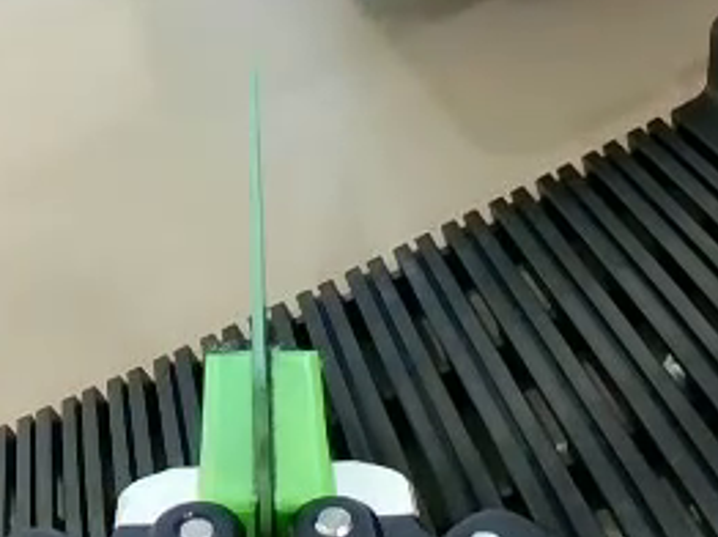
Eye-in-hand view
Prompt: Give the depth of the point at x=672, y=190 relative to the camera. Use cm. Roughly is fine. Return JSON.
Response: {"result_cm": 27}

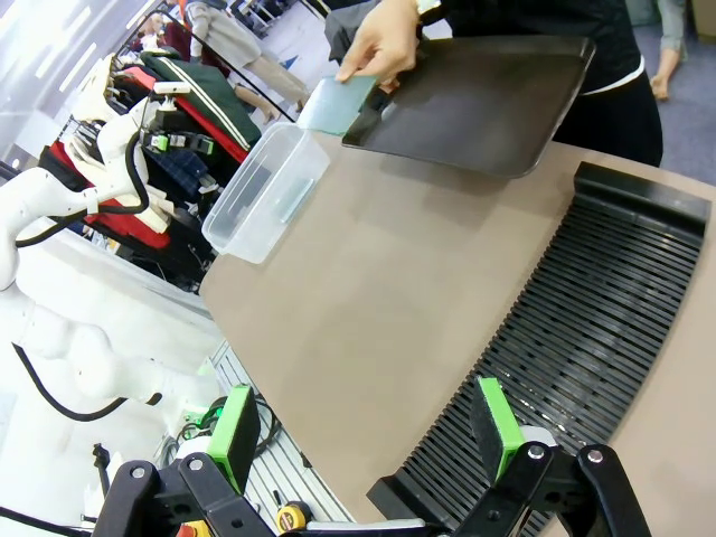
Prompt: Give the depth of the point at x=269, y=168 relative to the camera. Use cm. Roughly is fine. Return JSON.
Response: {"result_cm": 98}

